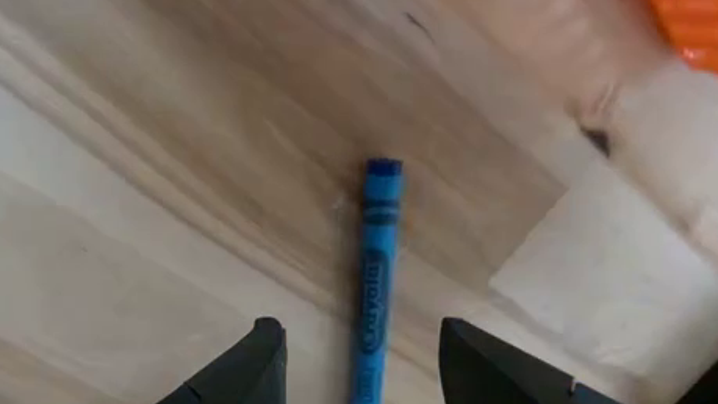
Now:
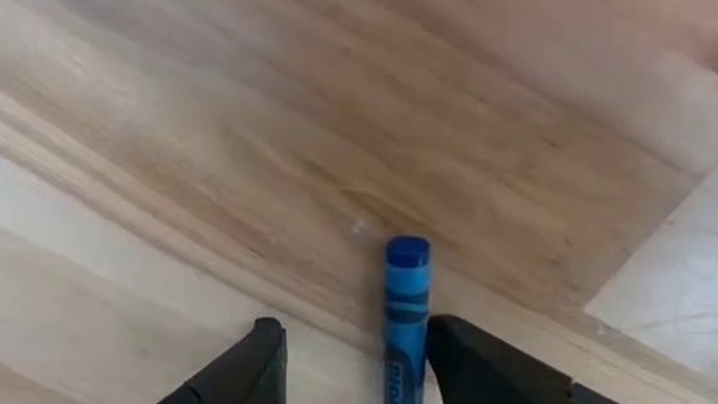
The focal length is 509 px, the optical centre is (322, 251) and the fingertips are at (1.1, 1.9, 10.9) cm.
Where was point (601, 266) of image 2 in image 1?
[503, 249]
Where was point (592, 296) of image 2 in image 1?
[495, 272]
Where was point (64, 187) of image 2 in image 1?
[88, 145]
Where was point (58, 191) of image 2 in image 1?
[82, 149]
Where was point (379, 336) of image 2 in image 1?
[351, 300]
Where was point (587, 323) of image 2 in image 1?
[491, 293]
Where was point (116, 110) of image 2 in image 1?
[156, 86]
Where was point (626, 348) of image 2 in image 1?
[514, 314]
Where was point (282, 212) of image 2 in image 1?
[282, 189]
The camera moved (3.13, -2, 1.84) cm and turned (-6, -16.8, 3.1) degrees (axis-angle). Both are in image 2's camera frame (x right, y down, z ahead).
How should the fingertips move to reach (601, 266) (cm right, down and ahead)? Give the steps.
Same point in image 1: (503, 249)
Lens distortion: small
With the camera's turn undone = (503, 249) rotated by (6, 16.8, -3.1) degrees = (697, 174)
Parallax in x = 697 - 601 = 96 px
Pixels from centre = 697 - 322 = 375 px
Depth = (focal length · move right - pixels from centre · move ahead) / parallax = (509 · 3.13 - 375 · 1.84) / 96 = (1593.17 - 690) / 96 = 903.17 / 96 = 9.4 cm
Right of the camera = (x - centre x) · depth / focal length = (601 - 322) · 9.4 / 509 = 5.2 cm
Down from the camera = (y - centre y) · depth / focal length = (266 - 251) · 9.4 / 509 = 0.3 cm
From the fingertips = (right, down, depth) - fingertips = (5.2, 0.3, 9.4) - (1.1, 1.9, 10.9) = (4.1, -1.6, -1.5) cm
Between the fingers? no
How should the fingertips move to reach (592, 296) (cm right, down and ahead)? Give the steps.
Same point in image 1: (495, 272)
Lens distortion: small
With the camera's turn undone = (495, 272) rotated by (6, 16.8, -3.1) degrees = (686, 202)
Parallax in x = 686 - 592 = 94 px
Pixels from centre = 686 - 322 = 364 px
Depth = (focal length · move right - pixels from centre · move ahead) / parallax = (509 · 3.13 - 364 · 1.84) / 94 = (1593.17 - 669.76) / 94 = 923.41 / 94 = 9.8 cm
Right of the camera = (x - centre x) · depth / focal length = (592 - 322) · 9.8 / 509 = 5.2 cm
Down from the camera = (y - centre y) · depth / focal length = (296 - 251) · 9.8 / 509 = 0.9 cm
From the fingertips = (right, down, depth) - fingertips = (5.2, 0.9, 9.8) - (1.1, 1.9, 10.9) = (4.1, -1.0, -1.1) cm
Between the fingers? maybe
